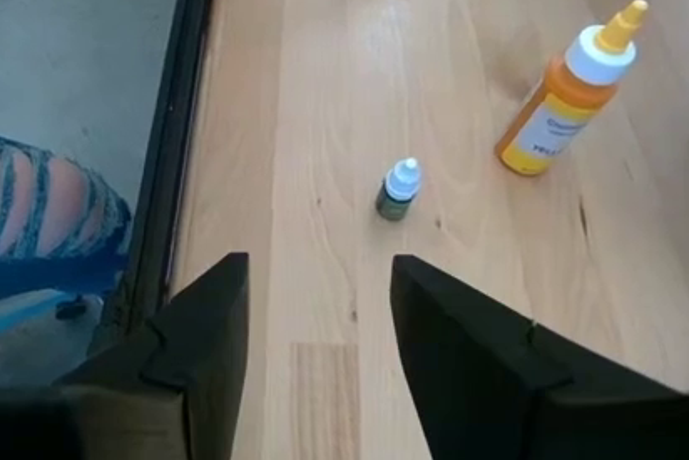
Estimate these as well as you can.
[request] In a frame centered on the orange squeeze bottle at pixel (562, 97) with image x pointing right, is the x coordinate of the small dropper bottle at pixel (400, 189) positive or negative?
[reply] Negative
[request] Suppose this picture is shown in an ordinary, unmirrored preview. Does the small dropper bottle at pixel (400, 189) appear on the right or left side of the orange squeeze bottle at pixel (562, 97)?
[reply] Left
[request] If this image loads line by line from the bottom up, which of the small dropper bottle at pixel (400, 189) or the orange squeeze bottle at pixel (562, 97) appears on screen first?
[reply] The small dropper bottle
